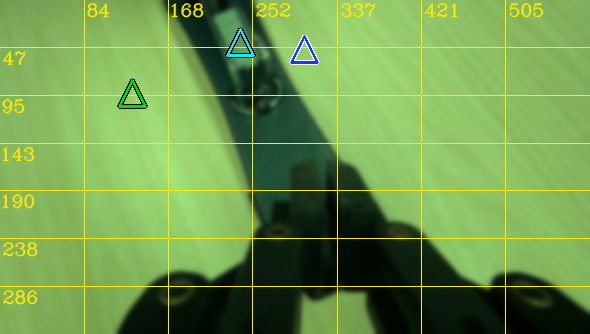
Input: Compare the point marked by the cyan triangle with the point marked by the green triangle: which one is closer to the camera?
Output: point marked by the cyan triangle
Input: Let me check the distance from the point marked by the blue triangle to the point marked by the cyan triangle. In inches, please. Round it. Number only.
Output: 2
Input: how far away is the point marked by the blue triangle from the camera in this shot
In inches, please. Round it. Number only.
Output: 7
